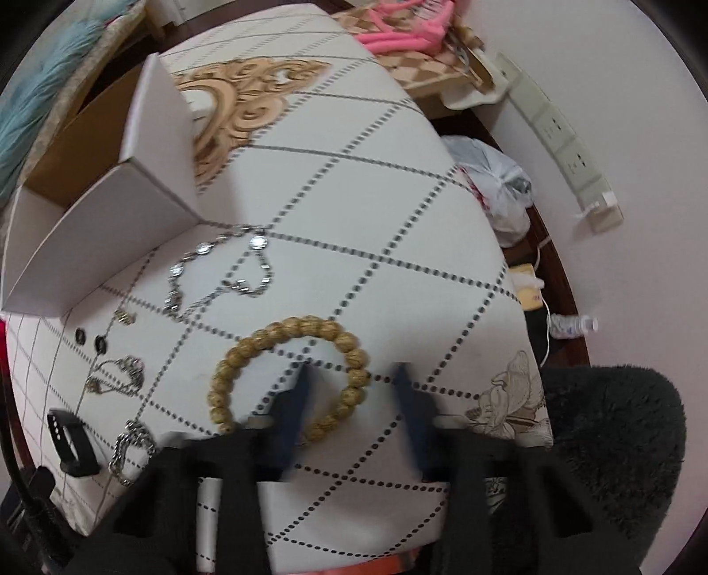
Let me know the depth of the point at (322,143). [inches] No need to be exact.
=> 6 in
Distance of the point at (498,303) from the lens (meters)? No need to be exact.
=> 0.13 m
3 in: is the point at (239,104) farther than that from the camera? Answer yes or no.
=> yes
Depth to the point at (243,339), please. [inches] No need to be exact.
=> 5 in
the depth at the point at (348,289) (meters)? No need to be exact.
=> 0.13 m
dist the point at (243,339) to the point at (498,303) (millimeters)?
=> 134 mm
